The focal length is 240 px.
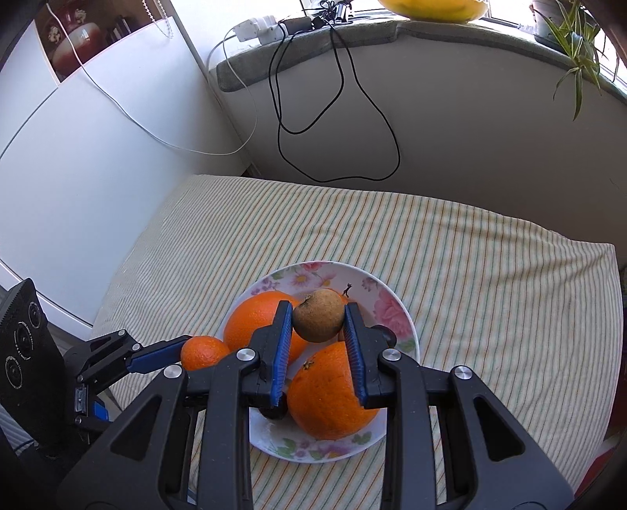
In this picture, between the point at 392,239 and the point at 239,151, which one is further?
the point at 239,151

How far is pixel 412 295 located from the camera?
0.210 meters

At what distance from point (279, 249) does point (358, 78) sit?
0.314 m

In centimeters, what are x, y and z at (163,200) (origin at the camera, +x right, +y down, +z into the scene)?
(-34.5, -11.0, 46.9)

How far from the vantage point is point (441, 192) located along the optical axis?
17.73 inches

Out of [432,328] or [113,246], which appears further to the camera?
[113,246]

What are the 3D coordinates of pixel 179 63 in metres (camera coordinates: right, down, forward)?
(-0.315, -0.431, 0.371)

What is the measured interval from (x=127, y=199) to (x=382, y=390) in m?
0.546

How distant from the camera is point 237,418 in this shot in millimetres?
48

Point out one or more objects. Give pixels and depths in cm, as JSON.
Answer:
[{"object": "striped cloth", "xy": [470, 274], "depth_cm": 19.9}, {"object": "small brown fruit", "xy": [318, 321], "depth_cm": 10.8}]

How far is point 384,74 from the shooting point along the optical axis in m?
0.306

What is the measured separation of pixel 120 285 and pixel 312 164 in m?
0.509

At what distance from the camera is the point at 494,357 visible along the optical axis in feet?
0.491

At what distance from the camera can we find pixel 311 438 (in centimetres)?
14.2

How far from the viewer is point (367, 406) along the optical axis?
0.207 feet

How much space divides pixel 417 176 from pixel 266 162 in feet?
1.297

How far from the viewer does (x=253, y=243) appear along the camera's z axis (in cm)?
30.8

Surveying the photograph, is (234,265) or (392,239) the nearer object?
(392,239)
